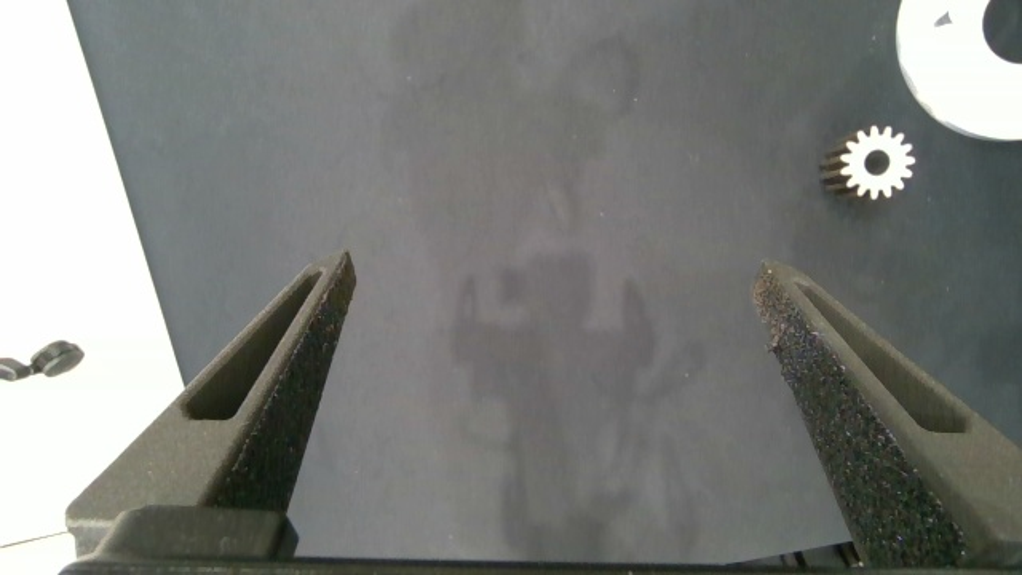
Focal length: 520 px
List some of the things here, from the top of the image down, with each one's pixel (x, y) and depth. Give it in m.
- white plastic ring: [947, 63], 0.316 m
- small white gear: [875, 163], 0.319 m
- black plastic part: [237, 436], 0.074 m
- black plastic part: [919, 478], 0.072 m

